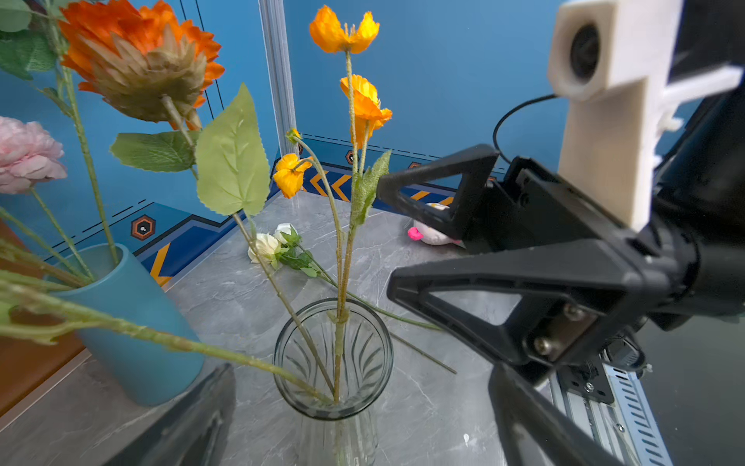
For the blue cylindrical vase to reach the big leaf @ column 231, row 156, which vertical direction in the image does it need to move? Up.
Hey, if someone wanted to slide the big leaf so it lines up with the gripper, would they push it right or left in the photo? Right.
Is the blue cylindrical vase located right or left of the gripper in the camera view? Left.
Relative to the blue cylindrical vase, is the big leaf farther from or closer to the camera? Closer.
